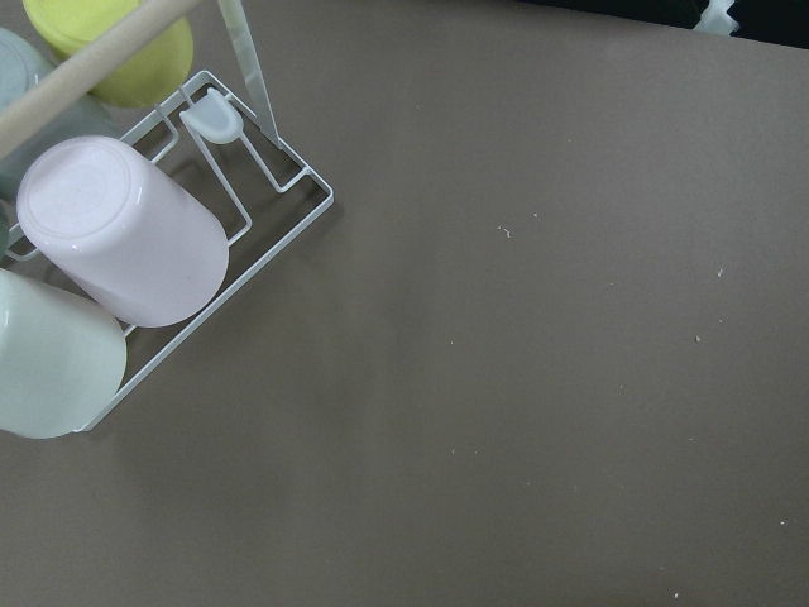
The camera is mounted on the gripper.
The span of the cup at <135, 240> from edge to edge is 63 mm.
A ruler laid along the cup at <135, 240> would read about 99 mm.
